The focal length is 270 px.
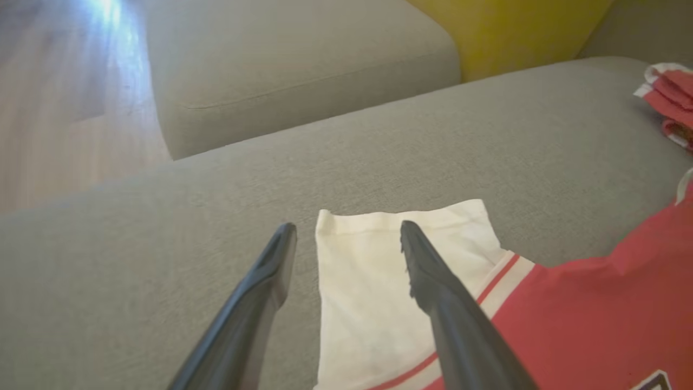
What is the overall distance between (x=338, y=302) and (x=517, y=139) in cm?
24.8

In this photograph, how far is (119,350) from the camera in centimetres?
16.0

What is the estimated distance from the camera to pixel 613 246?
202 mm

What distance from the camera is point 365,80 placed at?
44.2 cm

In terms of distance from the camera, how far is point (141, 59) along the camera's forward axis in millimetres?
1063

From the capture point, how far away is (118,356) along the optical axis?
15.8cm

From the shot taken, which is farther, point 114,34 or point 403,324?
point 114,34

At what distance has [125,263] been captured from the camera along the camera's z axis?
19.5 centimetres

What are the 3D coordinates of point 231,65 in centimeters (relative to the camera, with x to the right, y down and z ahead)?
(-17.2, -21.3, 39.2)

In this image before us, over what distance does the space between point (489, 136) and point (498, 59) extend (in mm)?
363

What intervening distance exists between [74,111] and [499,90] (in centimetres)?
127.1

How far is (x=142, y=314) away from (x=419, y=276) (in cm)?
19.0

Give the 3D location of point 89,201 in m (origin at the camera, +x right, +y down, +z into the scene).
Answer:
(-0.239, -0.005, 0.237)

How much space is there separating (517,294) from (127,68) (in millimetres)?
1447

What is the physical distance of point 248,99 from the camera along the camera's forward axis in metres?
0.383

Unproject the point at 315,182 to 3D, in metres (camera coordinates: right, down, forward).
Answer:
(-0.028, -0.022, 0.239)

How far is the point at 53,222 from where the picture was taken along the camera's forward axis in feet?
0.732

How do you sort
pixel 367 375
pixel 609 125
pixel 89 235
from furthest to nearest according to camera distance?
1. pixel 609 125
2. pixel 89 235
3. pixel 367 375

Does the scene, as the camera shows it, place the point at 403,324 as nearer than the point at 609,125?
Yes

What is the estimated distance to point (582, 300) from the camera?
0.174 m

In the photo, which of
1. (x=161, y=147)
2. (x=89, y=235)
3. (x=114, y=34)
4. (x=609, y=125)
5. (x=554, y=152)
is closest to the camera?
(x=89, y=235)

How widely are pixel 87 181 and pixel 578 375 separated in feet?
3.399
